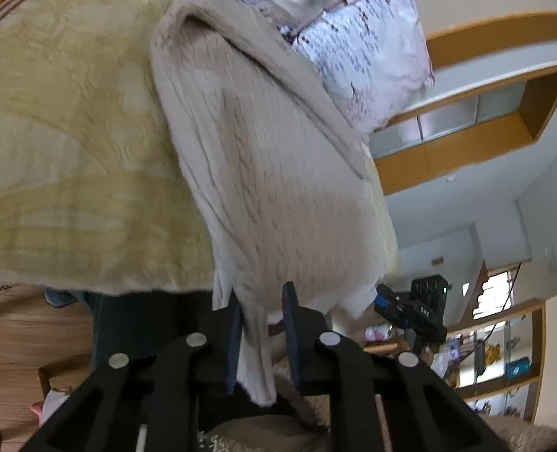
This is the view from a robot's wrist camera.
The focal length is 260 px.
1. how far away is the spot at (446, 94) from the patterned pillows at (355, 26)
Use inches.
Approx. 27.1 inches.
2. how far away is the spot at (278, 269) from the spot at (464, 222)
Use inches.
Approx. 160.4 inches.
3. how far away is the spot at (382, 58) from the spot at (146, 271)
Use inches.
Approx. 24.7 inches.
4. how far away is the spot at (62, 260) from the spot at (215, 333)
Use inches.
Approx. 2.5 inches.
5. Quick one: depth of the patterned pillows at (355, 26) (inches)?
Approx. 15.7 inches.
6. I need to know: is the spot at (62, 260) nearer the camera than the spot at (382, 58) is? Write 1 for yes and 0 for no.
1
7. How far does the spot at (464, 222) lie from the point of view of this shot (inches)?
Approx. 123.0 inches.
